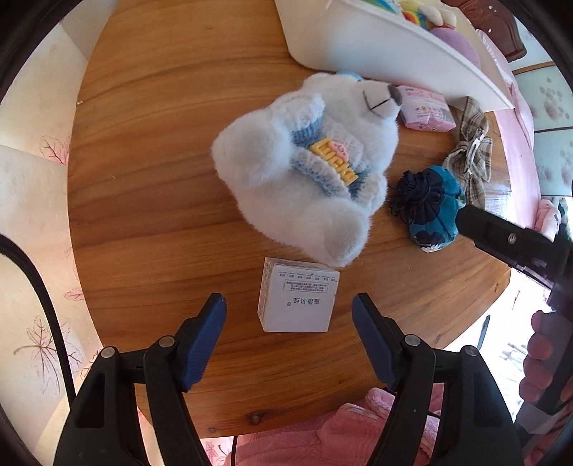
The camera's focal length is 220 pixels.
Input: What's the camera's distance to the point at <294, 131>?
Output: 8.3cm
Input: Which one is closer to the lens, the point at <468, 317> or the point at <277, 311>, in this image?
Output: The point at <277, 311>
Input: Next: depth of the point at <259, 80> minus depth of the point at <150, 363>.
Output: 7.3cm
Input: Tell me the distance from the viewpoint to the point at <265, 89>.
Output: 13.4cm
